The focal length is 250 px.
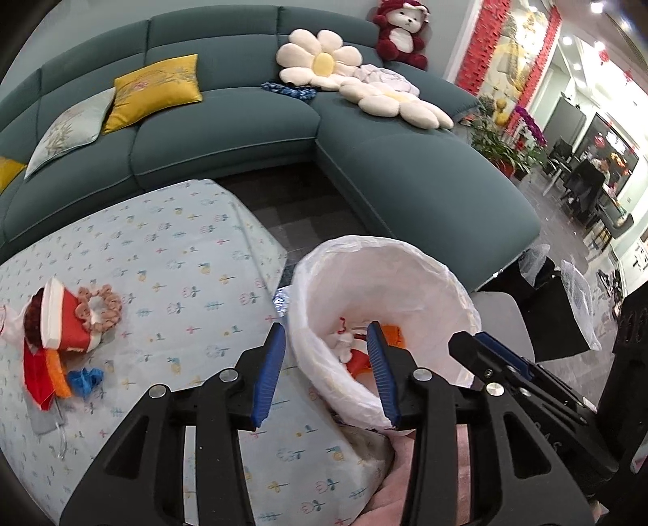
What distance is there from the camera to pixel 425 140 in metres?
0.75

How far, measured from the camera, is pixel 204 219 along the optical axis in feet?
1.16

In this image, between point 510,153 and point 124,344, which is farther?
point 510,153

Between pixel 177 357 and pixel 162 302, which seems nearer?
pixel 177 357

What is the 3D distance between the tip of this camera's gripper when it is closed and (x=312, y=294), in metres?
0.15

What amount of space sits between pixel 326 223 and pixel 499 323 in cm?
75.5

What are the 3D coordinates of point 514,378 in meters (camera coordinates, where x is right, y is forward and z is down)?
(0.094, 0.087, 0.057)

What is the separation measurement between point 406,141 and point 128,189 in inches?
37.09

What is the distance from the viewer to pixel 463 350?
131mm

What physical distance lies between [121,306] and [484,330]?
2.412 feet

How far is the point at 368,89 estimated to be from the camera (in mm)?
856

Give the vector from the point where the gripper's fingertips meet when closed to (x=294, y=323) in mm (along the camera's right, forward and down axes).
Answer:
(-31, 116, 26)

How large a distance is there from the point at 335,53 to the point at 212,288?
1.42m

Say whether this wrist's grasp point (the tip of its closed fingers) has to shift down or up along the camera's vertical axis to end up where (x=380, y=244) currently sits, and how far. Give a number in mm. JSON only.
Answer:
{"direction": "up", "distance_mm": 62}

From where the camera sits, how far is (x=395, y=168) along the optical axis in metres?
0.63

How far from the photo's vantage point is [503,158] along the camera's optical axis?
1.29m

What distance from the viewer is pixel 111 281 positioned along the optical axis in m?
0.26

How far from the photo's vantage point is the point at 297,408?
0.738 ft

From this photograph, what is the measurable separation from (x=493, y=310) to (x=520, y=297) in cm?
24.8

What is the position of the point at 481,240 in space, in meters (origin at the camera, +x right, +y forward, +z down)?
(0.396, 0.543, -0.058)

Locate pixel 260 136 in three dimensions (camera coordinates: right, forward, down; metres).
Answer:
(-0.223, 0.759, -0.435)

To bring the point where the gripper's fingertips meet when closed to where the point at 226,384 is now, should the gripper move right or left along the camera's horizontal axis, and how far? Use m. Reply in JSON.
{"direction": "left", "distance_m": 0.032}

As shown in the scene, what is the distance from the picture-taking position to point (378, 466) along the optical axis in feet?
0.72

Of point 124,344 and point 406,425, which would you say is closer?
point 406,425

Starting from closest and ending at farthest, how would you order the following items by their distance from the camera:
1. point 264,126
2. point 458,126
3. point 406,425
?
point 406,425 < point 264,126 < point 458,126

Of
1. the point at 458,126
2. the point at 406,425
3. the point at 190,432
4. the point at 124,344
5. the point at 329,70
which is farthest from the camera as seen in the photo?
the point at 458,126

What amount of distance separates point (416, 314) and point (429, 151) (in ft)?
1.88
